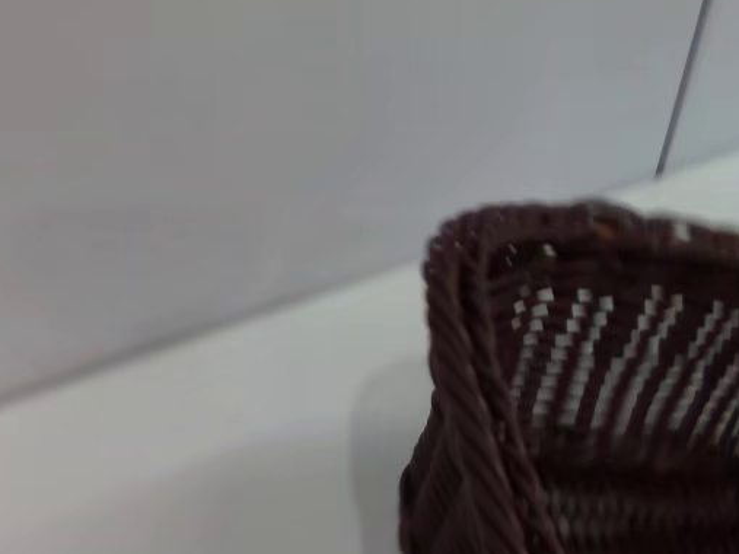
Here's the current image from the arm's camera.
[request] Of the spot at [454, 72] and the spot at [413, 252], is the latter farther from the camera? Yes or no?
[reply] Yes
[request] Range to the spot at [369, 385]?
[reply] The spot at [369, 385] sits 440 millimetres from the camera.
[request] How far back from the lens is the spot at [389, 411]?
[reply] The spot at [389, 411] appears at a camera distance of 428 millimetres.
